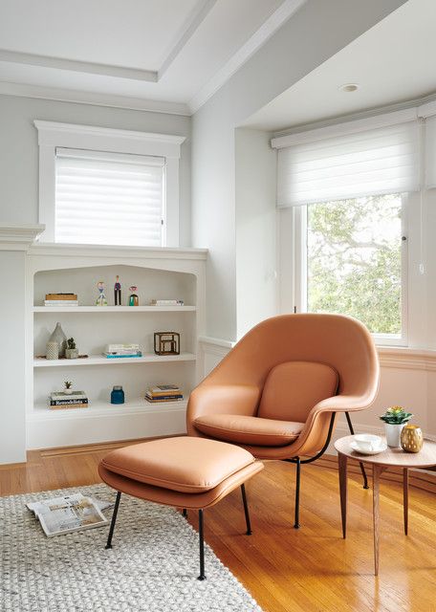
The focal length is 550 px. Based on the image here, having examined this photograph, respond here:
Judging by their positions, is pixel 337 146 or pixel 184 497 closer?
pixel 184 497

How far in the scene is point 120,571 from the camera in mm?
2082

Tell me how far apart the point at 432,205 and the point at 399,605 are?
7.22 feet

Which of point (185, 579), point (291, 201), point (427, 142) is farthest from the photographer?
point (291, 201)

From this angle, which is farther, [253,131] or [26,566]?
[253,131]

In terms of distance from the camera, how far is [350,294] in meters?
3.67

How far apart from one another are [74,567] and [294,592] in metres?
0.84

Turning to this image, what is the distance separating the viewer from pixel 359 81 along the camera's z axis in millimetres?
3025

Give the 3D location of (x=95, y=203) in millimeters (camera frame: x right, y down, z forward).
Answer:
(-959, -802, 4273)

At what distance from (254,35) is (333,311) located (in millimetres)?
1830

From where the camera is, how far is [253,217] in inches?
152

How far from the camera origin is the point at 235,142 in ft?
12.4

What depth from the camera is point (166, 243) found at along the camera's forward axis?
14.7 feet

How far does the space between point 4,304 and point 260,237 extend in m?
1.77

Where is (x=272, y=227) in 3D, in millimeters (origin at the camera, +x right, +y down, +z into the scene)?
(397, -570, 3953)

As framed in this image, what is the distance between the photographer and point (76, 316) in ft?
13.7

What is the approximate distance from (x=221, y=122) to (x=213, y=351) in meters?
1.68

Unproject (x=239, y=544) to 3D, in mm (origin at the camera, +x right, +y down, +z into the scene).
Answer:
(92, 1016, 2332)

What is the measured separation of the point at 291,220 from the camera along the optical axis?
3.91 metres

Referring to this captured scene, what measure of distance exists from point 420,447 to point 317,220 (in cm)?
203

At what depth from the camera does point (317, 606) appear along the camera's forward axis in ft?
6.16

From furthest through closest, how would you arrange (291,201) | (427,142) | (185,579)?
(291,201) → (427,142) → (185,579)
